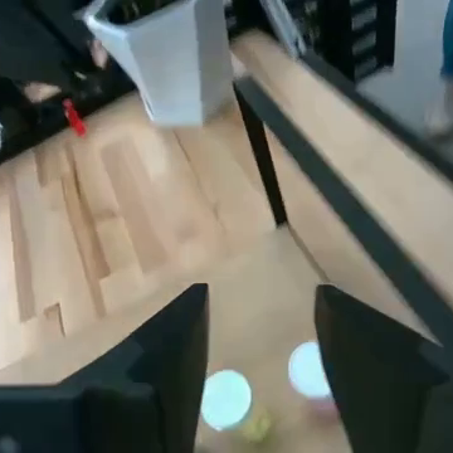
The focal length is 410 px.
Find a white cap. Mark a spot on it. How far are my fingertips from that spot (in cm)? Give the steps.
Where the fingertips would meet: at (264, 301), depth ≈ 11.0 cm
White cap: at (305, 369), depth ≈ 19.1 cm
Ahead = object depth − fingertip depth = 19.1 − 11.0 = 8.1 cm
Right of the fingertips ≈ 2.7 cm
Down from the fingertips ≈ 4.6 cm
Distance = √(ahead² + right² + down²) = √(8.1² + 2.7² + 4.6²) = 9.7 cm
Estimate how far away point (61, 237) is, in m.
0.452
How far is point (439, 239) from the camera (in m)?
0.324
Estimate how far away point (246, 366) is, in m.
0.264
